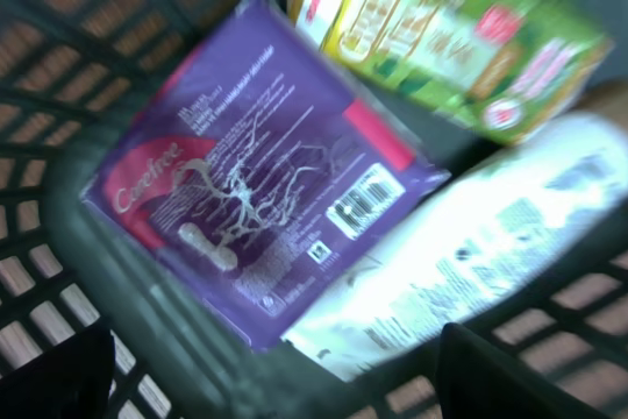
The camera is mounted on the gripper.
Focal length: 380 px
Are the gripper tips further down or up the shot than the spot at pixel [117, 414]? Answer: up
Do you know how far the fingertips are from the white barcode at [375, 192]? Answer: 106 mm
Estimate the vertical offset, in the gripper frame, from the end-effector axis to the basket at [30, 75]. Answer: up by 55 mm
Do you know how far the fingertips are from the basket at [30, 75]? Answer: 145 mm
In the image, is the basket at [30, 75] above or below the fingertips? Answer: above
